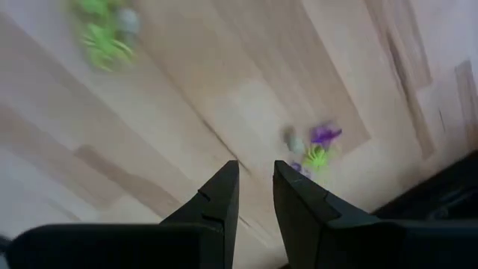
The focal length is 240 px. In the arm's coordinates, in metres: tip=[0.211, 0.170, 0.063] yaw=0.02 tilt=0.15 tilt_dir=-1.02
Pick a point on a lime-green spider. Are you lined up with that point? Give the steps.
Lime-green spider: at (316, 160)
Going straight down, the gripper lands at: (244, 112)
Offset right in the picture ≈ 0.059 m
Offset up in the picture ≈ -0.044 m
Picture right, in the arm's axes = (cos(yaw), sin(yaw)) = (cos(0.02), sin(0.02)) = (1.000, 0.020)
Picture up, in the arm's axes = (-sin(yaw), cos(yaw)) = (-0.020, 1.000)
Move = offset right * picture right + offset up * picture up = 0.059 * (1.000, 0.020) + (-0.044) * (-0.020, 1.000) = (0.060, -0.043) m
Target = tip + move = (0.211, 0.170) + (0.060, -0.043) = (0.271, 0.127) m
Length of the move = sqrt(0.060^2 + (-0.043)^2) = 0.074 m
Lined up (within 0.02 m)? 0.074 >= 0.02, so no
